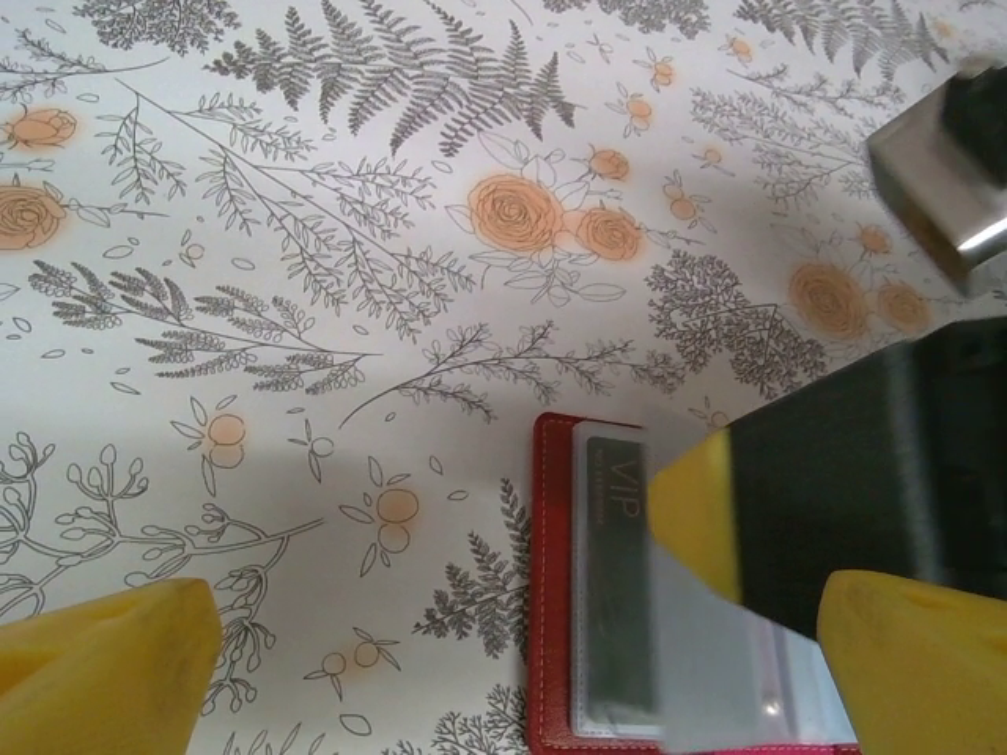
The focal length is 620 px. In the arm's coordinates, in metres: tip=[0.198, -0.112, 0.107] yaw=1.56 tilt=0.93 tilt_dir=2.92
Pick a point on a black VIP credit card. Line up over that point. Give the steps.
Black VIP credit card: pixel (614, 581)
Spot straight below the gripper: (430, 637)
Offset right in the picture: about 0.055 m
Offset up in the picture: about 0.016 m
Picture right, in the arm's axes = (cos(yaw), sin(yaw)) = (cos(1.56), sin(1.56)) = (0.011, 1.000)
Picture up, in the arm's axes = (-sin(yaw), cos(yaw)) = (-1.000, 0.011)
Move = offset right * picture right + offset up * picture up = 0.055 * (0.011, 1.000) + 0.016 * (-1.000, 0.011) = (-0.015, 0.055) m
Goal = tip + move = (0.198, -0.112) + (-0.015, 0.055) = (0.183, -0.057) m
Length of the move = sqrt((-0.015)^2 + 0.055^2) = 0.057 m
Lined up before moving (within 0.02 m)? 0.057 >= 0.02, so no
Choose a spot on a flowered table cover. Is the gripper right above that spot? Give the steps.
Flowered table cover: pixel (320, 239)
Spot straight below the gripper: (430, 637)
Offset right in the picture: about -0.047 m
Offset up in the picture: about 0.135 m
Picture right, in the arm's axes = (cos(yaw), sin(yaw)) = (cos(1.56), sin(1.56)) = (0.011, 1.000)
Picture up, in the arm's axes = (-sin(yaw), cos(yaw)) = (-1.000, 0.011)
Move = offset right * picture right + offset up * picture up = -0.047 * (0.011, 1.000) + 0.135 * (-1.000, 0.011) = (-0.136, -0.046) m
Goal = tip + move = (0.198, -0.112) + (-0.136, -0.046) = (0.062, -0.158) m
Length of the move = sqrt((-0.136)^2 + (-0.046)^2) = 0.144 m
Lined up (within 0.02 m)? 0.144 >= 0.02, so no
